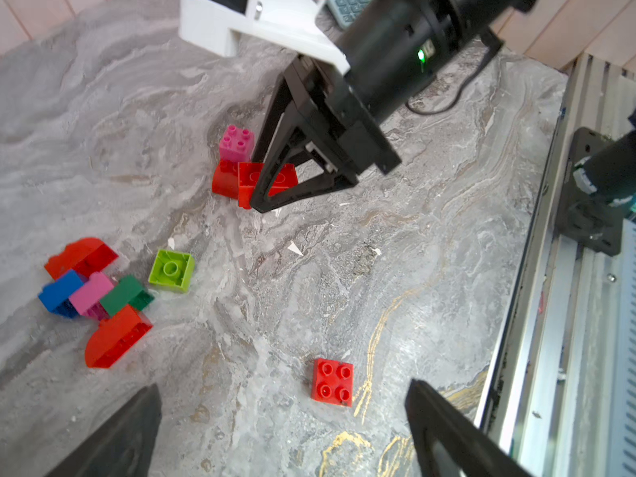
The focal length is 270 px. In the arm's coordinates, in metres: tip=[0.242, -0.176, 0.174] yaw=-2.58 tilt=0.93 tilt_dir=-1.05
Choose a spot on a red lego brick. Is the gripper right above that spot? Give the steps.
Red lego brick: at (332, 380)
Where the gripper would land: (274, 389)
Offset right in the picture ≈ 0.049 m
Offset up in the picture ≈ 0.006 m
Picture right, in the arm's axes = (cos(yaw), sin(yaw)) = (cos(-2.58), sin(-2.58)) = (-0.846, -0.533)
Picture up, in the arm's axes = (-sin(yaw), cos(yaw)) = (0.533, -0.846)
Move = offset right * picture right + offset up * picture up = 0.049 * (-0.846, -0.533) + 0.006 * (0.533, -0.846) = (-0.038, -0.031) m
New position = tip + move = (0.242, -0.176) + (-0.038, -0.031) = (0.204, -0.207) m
Distance to move = sqrt((-0.038)^2 + (-0.031)^2) = 0.049 m
Lined up (within 0.02 m)? 0.049 >= 0.02, so no
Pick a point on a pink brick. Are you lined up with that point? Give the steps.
Pink brick: at (239, 139)
Where the gripper would land: (274, 389)
Offset right in the picture ≈ -0.043 m
Offset up in the picture ≈ 0.230 m
Picture right, in the arm's axes = (cos(yaw), sin(yaw)) = (cos(-2.58), sin(-2.58)) = (-0.846, -0.533)
Picture up, in the arm's axes = (-sin(yaw), cos(yaw)) = (0.533, -0.846)
Move = offset right * picture right + offset up * picture up = -0.043 * (-0.846, -0.533) + 0.230 * (0.533, -0.846) = (0.159, -0.172) m
New position = tip + move = (0.242, -0.176) + (0.159, -0.172) = (0.401, -0.348) m
Distance to move = sqrt(0.159^2 + (-0.172)^2) = 0.234 m
Lined up (within 0.02 m)? 0.234 >= 0.02, so no
